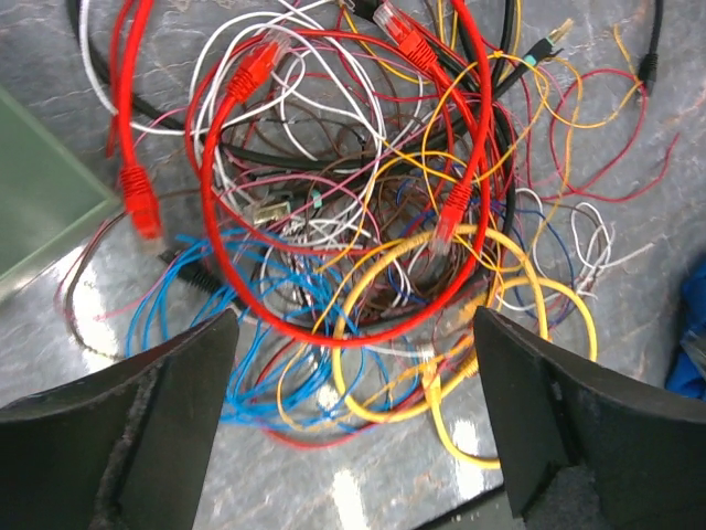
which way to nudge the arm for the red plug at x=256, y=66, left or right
Relative to the gripper, the red plug at x=256, y=66 is on the left.

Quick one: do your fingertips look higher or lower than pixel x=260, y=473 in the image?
In the image, the fingertips appear higher than pixel x=260, y=473.

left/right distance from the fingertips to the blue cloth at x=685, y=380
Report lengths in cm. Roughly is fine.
The sideways correction needed to align the end effector with the blue cloth is 33 centimetres right.

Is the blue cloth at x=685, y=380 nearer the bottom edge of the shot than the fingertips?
Yes.

